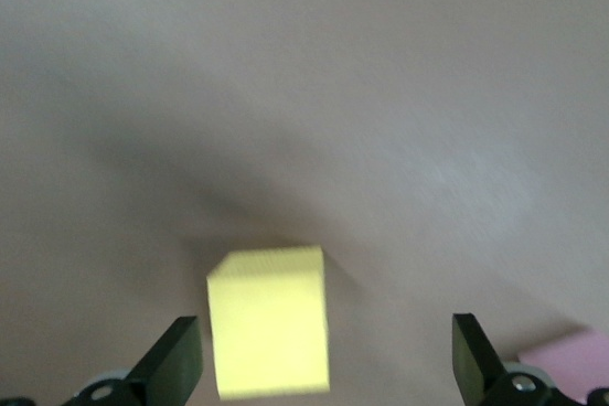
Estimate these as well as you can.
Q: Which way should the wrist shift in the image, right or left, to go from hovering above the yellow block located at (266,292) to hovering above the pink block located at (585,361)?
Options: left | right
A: right
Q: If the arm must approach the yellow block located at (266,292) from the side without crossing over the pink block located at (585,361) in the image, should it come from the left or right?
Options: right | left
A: left
